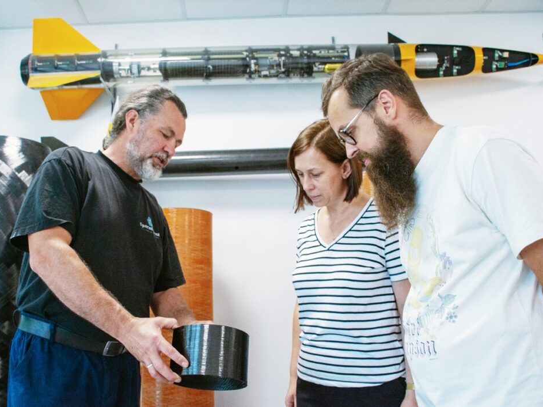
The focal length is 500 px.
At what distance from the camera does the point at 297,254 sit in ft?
5.58

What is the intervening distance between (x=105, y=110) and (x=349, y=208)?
1.85 m

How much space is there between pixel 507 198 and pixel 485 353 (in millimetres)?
278

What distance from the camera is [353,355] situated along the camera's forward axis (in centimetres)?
141

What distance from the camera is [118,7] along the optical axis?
113 inches

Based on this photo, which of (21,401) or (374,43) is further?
(374,43)

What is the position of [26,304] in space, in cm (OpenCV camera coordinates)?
(-66, 27, 133)

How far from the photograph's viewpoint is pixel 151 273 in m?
1.56

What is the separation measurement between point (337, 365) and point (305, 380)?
0.43 ft

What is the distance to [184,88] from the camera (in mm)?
2883

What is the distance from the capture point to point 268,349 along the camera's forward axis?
8.30ft

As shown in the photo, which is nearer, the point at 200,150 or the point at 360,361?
the point at 360,361

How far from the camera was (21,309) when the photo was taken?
1.34 meters

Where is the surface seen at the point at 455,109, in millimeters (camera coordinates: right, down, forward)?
(1062, -544, 2866)

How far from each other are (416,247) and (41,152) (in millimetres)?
1608

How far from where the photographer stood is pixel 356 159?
1634 mm

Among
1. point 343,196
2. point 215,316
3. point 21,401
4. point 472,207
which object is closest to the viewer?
point 472,207

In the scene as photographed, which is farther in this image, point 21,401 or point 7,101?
point 7,101

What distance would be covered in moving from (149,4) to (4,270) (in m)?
1.76

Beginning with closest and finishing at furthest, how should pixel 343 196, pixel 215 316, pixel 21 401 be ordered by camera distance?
pixel 21 401, pixel 343 196, pixel 215 316

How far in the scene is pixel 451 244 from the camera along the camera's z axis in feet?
3.17

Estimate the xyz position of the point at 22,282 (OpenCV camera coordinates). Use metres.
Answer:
(-0.70, 0.22, 1.38)

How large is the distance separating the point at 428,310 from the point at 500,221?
9.4 inches
